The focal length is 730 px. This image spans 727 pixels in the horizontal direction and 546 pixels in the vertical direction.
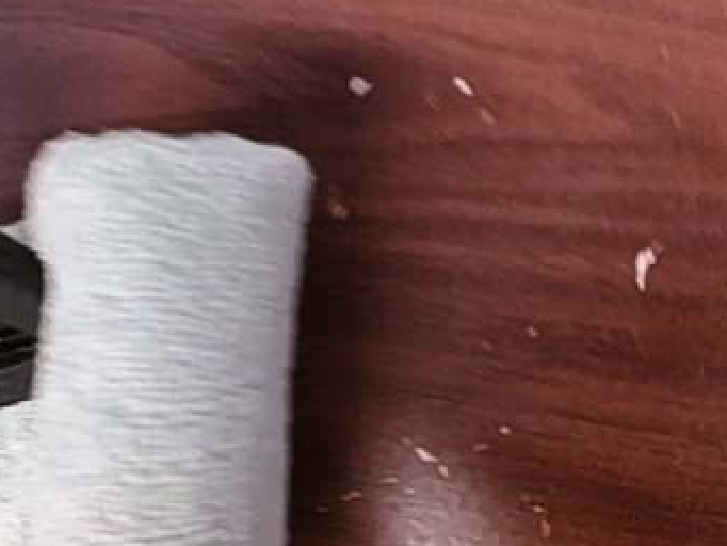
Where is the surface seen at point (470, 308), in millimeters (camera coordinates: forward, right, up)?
(137, 20, -7)

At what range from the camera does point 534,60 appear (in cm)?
13.2

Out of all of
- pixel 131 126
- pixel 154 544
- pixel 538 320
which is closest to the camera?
pixel 154 544

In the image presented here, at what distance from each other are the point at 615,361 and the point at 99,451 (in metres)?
0.092

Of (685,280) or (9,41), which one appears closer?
(685,280)

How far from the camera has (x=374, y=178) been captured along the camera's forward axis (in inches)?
5.65

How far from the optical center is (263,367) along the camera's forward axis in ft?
0.403

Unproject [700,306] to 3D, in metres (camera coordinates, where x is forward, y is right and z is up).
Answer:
(0.122, 0.061, -0.006)

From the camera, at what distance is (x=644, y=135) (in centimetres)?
12.5

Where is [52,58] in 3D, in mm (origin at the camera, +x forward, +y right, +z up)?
(175, -83, 57)

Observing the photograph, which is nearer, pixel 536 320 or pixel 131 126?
pixel 536 320

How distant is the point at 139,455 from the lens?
0.111m

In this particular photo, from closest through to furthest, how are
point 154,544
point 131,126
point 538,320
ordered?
point 154,544 < point 538,320 < point 131,126

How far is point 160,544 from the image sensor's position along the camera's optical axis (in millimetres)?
112

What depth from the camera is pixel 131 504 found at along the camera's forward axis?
11.1 cm

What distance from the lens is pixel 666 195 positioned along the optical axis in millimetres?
124

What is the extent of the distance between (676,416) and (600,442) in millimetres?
15

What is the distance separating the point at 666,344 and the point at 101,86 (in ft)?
0.465

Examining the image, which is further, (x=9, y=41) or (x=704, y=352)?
(x=9, y=41)

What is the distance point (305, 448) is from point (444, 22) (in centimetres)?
9.2

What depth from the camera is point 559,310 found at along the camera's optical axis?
0.429 feet

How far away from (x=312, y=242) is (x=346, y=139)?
0.022 metres
